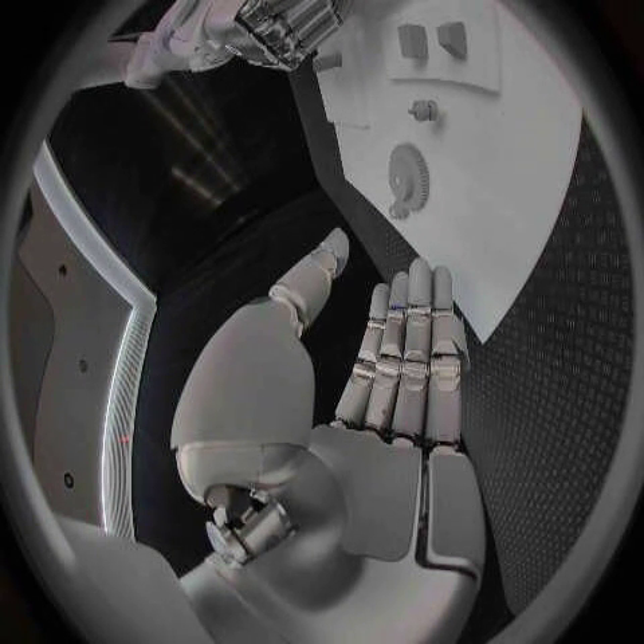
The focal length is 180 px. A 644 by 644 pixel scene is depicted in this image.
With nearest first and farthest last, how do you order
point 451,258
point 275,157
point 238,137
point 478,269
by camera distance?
point 478,269 → point 451,258 → point 238,137 → point 275,157

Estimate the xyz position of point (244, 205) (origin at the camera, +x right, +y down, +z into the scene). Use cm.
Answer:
(-60.3, -69.6, 119.8)

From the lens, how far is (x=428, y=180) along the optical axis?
0.141 meters

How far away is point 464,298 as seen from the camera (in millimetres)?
156

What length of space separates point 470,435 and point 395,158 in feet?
1.045

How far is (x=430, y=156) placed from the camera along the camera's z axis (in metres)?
0.125

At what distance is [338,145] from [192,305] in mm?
1257

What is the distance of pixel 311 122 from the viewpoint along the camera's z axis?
43.9cm

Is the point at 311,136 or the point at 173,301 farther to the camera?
the point at 173,301

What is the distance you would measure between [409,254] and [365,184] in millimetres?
142

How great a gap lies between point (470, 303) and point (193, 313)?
1387mm

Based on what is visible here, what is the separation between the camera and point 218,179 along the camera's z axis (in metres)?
0.962

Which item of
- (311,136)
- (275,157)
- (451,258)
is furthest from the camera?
(275,157)

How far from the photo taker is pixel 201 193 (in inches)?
38.21

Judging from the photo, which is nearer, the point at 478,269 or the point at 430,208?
the point at 478,269

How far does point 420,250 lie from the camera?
0.698ft

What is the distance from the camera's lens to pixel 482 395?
16.3 cm

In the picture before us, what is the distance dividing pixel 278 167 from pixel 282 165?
1.17 inches

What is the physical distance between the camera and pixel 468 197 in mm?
105

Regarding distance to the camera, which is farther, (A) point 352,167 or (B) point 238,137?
(B) point 238,137

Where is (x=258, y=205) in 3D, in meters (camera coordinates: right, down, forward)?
(-0.513, -0.712, 1.250)

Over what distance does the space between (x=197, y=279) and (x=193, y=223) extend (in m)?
0.345

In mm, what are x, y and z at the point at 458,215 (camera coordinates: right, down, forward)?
(117, -75, 125)
